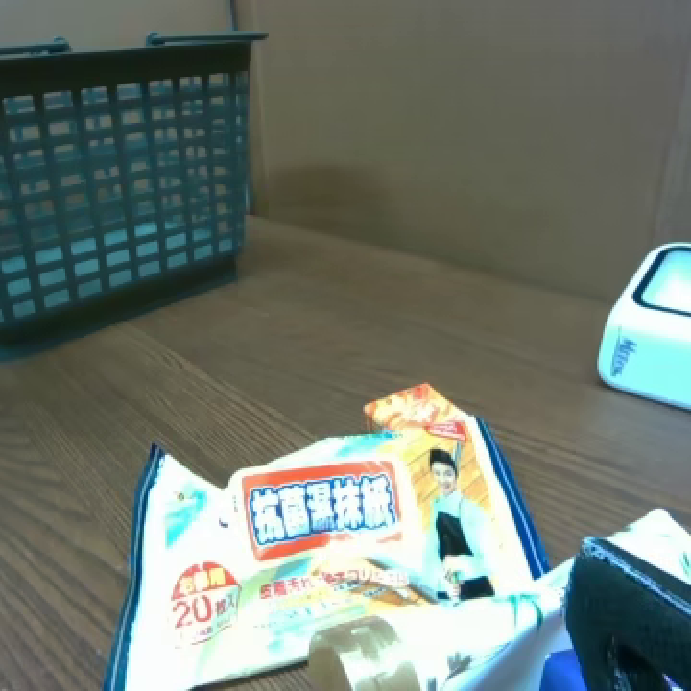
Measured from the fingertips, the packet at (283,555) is 8.7 in away.
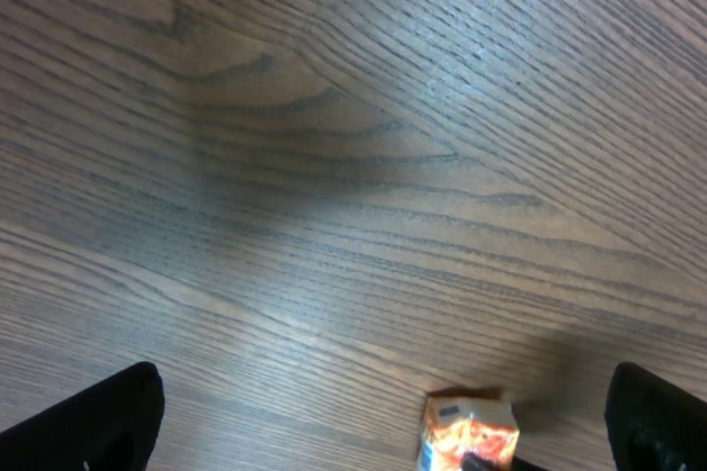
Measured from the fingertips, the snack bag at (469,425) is 7.4 in away.
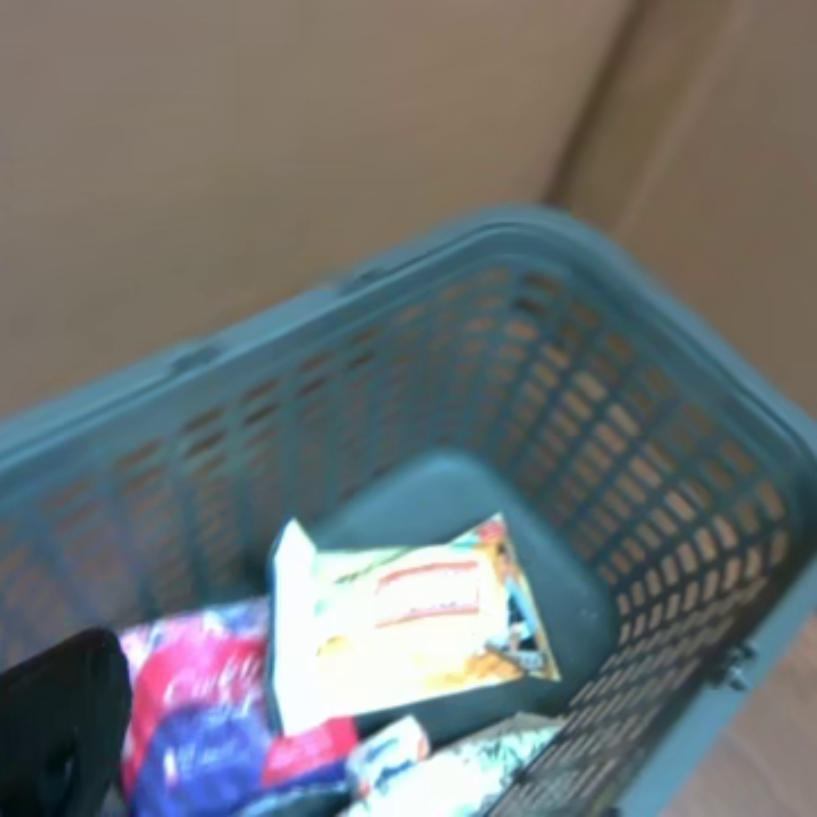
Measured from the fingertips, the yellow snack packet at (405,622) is 17.1 in away.
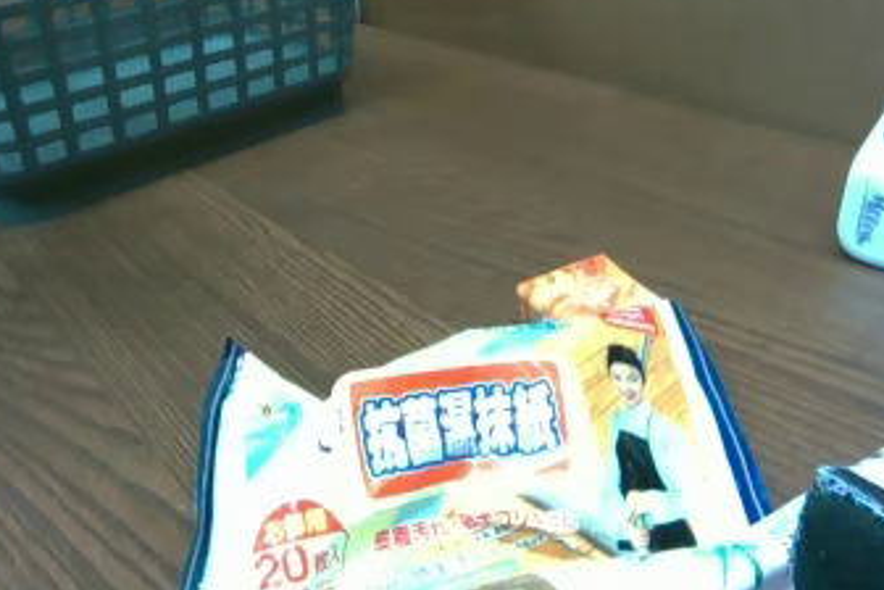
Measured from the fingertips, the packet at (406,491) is 8.7 in away.
